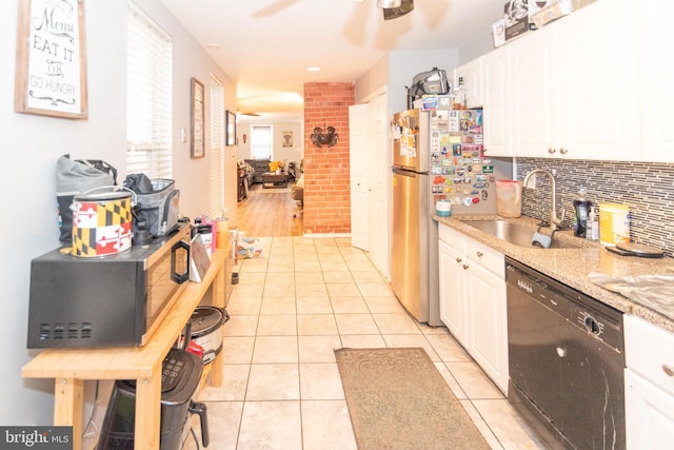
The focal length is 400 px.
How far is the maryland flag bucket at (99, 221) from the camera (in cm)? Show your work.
Endpoints: (103, 186), (103, 256)
Physical size ≈ 21.6 cm
Size in pixels = 256 - 186 = 70 px
Depth = focal length · physical size / size in pixels = 400 · 21.6 / 70 = 123.4 cm
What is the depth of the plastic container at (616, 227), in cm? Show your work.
Endpoints: (613, 203), (613, 245)
Physical size ≈ 20.9 cm
Size in pixels = 245 - 203 = 42 px
Depth = focal length · physical size / size in pixels = 400 · 20.9 / 42 = 199.0 cm
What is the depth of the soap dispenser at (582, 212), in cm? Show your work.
Endpoints: (582, 186), (582, 237)
Physical size ≈ 28.1 cm
Size in pixels = 237 - 186 = 51 px
Depth = focal length · physical size / size in pixels = 400 · 28.1 / 51 = 220.4 cm
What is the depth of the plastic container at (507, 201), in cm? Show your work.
Endpoints: (508, 179), (508, 218)
Physical size ≈ 27.9 cm
Size in pixels = 218 - 179 = 39 px
Depth = focal length · physical size / size in pixels = 400 · 27.9 / 39 = 286.2 cm
